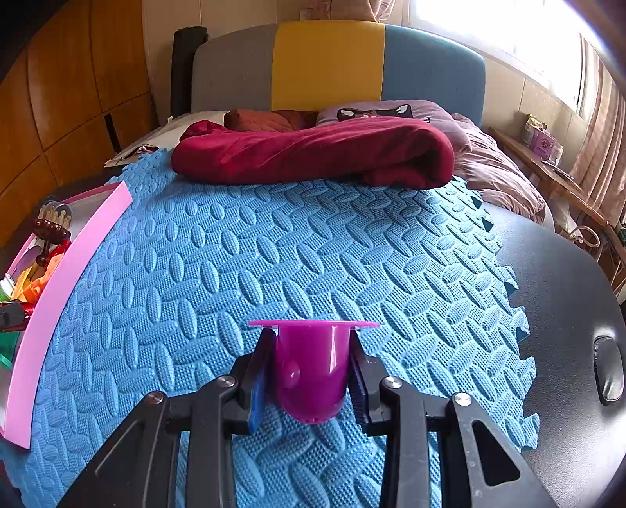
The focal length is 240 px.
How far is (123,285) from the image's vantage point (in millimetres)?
149

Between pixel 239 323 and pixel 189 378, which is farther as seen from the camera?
pixel 239 323

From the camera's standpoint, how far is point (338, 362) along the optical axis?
90 millimetres

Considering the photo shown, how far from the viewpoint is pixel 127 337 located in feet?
0.40

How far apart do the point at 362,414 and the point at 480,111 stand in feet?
3.13

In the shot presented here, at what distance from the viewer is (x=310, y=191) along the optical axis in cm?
22.5

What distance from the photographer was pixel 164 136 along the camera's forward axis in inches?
17.87

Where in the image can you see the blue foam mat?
[274,254]

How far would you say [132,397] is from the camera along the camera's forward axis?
98mm

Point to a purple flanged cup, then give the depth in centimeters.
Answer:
(309, 371), 8.7 centimeters

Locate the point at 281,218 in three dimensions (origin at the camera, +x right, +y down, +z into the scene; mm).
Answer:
(-22, -46, 197)

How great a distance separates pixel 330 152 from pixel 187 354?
0.660 feet

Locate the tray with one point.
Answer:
(71, 274)

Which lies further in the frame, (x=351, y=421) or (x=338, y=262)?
(x=338, y=262)

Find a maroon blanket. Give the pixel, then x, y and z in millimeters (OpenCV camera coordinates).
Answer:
(313, 156), at (6, -111, 210)

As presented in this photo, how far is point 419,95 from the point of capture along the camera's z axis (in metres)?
0.56

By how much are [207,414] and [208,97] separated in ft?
3.46

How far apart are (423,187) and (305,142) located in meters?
0.13

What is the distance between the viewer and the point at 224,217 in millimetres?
199

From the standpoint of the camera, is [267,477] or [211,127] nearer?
[267,477]

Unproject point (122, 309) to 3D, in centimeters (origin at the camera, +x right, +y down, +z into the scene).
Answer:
(-13.6, 2.7, 13.6)
